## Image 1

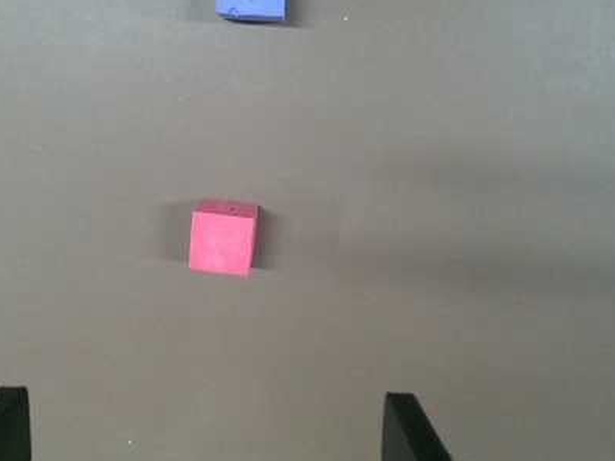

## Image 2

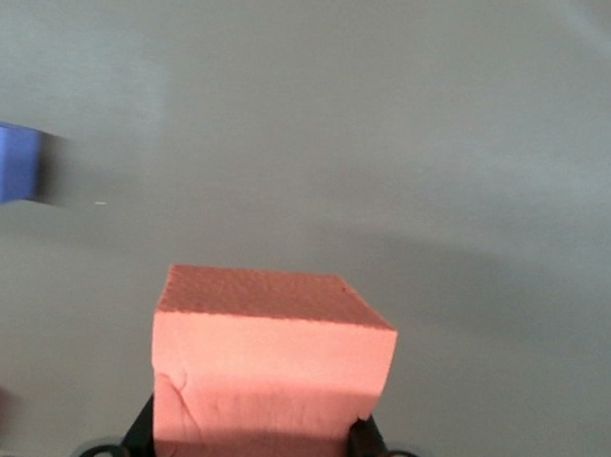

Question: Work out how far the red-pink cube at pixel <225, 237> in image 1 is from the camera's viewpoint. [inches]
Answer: Approx. 22.6 inches.

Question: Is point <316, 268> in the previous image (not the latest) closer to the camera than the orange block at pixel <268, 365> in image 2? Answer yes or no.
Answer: No.

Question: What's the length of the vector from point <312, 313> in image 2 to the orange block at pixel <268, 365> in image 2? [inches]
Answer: Approx. 0.7 inches.

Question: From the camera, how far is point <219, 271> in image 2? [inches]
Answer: Approx. 6.4 inches.

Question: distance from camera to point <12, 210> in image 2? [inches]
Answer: Approx. 17.2 inches.

